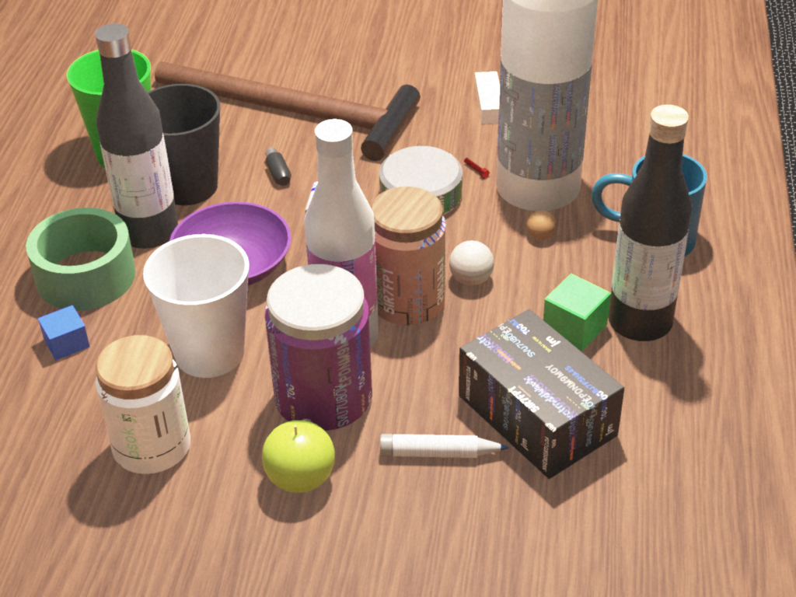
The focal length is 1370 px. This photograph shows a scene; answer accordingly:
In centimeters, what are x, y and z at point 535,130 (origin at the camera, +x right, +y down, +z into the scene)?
(13.4, -16.3, 132.4)

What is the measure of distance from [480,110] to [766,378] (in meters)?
0.464

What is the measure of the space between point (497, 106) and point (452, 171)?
14.4cm

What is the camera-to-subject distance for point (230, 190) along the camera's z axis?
1.426 m

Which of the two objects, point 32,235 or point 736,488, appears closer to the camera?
point 736,488

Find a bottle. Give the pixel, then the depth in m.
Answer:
[342, 215], 1.143 m

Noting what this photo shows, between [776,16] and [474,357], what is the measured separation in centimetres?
241.7

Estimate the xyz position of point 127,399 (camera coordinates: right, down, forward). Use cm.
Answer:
(-21.5, 8.1, 108.6)

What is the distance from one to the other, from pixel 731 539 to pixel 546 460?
0.160 meters

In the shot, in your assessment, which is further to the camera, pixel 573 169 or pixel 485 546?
pixel 573 169

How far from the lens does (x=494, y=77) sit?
5.031 feet

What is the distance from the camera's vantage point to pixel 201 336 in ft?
3.879

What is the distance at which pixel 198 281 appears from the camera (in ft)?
4.066

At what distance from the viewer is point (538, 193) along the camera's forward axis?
137.6 cm

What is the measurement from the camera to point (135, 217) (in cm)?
133.3

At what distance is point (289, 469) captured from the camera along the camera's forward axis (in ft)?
3.595

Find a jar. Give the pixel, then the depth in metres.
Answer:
(142,404), 1.087 metres

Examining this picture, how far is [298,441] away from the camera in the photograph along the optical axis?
1.100m

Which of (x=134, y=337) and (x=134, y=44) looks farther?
(x=134, y=44)
